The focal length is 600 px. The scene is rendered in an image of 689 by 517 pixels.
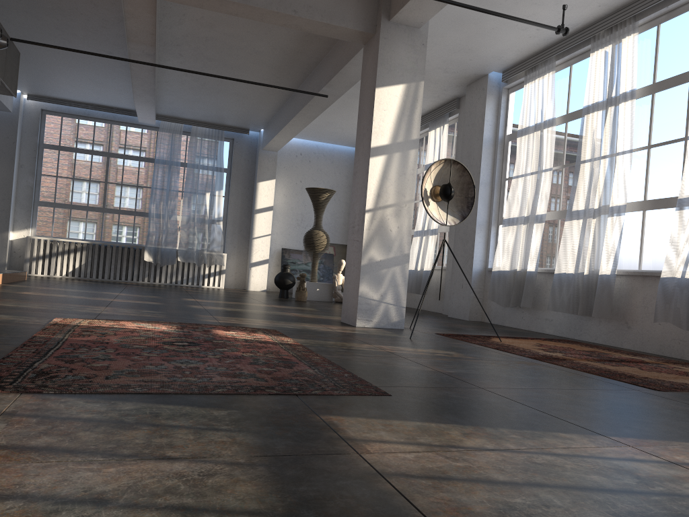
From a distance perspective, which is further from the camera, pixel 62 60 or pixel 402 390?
pixel 62 60

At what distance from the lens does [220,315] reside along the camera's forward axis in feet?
22.0

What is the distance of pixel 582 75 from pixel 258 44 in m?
4.76

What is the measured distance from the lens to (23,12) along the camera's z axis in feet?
28.2

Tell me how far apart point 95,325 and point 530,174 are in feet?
20.8

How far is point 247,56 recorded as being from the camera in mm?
9638

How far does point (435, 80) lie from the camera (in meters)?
10.1

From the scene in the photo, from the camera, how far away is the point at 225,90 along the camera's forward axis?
11.6m

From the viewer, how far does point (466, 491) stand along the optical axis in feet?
5.34

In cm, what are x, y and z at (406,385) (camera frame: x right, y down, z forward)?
(20, 61, 320)

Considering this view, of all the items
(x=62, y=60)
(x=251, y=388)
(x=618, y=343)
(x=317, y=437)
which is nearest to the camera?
(x=317, y=437)

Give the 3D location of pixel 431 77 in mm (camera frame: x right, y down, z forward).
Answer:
(1028, -3233, 9945)

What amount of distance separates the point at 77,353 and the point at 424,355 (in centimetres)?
243

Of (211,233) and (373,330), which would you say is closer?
(373,330)

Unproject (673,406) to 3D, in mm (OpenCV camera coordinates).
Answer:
(1632, 728, 3205)

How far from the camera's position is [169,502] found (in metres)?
1.39

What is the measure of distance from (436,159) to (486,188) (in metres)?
2.33

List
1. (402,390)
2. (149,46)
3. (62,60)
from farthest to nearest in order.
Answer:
(62,60) → (149,46) → (402,390)

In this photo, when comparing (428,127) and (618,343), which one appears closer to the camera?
(618,343)

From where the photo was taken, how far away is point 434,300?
11480mm

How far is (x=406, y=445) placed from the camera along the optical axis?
203 centimetres

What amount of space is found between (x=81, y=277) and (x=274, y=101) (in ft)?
19.6

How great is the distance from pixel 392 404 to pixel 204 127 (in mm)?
13021
